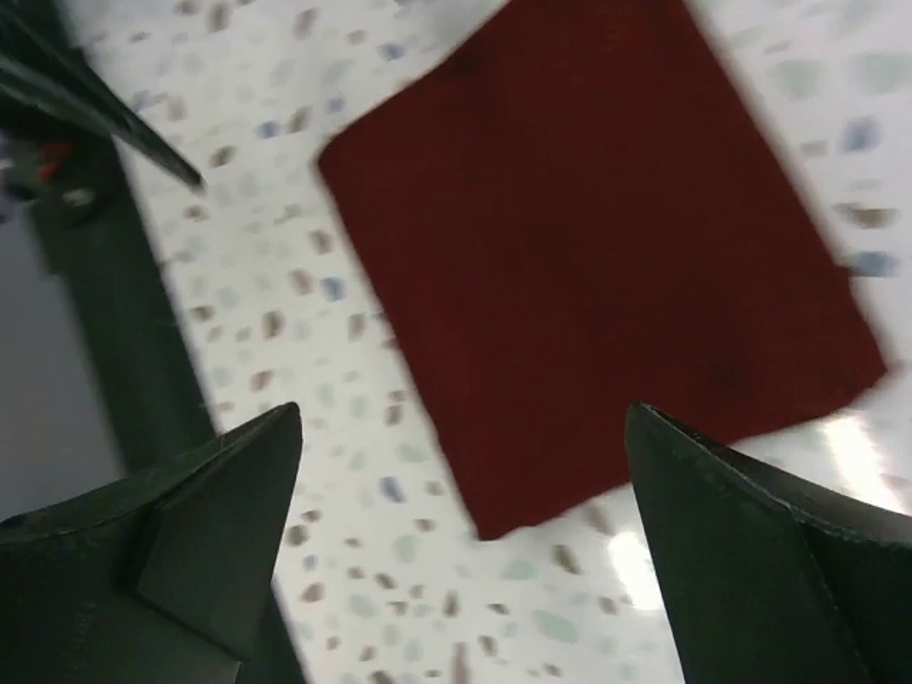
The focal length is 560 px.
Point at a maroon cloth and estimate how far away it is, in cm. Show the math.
Location: (584, 235)
Edges: (393, 327), (775, 162)
Apparent span = sqrt((775 - 393)^2 + (327 - 162)^2) = 416 px
Actual span ≈ 21.5 cm
Depth = focal length * actual span / apparent span = 560 * 21.5 / 416 = 28.9 cm
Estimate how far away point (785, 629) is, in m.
0.076
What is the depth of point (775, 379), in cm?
25.0
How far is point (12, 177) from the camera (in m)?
0.485
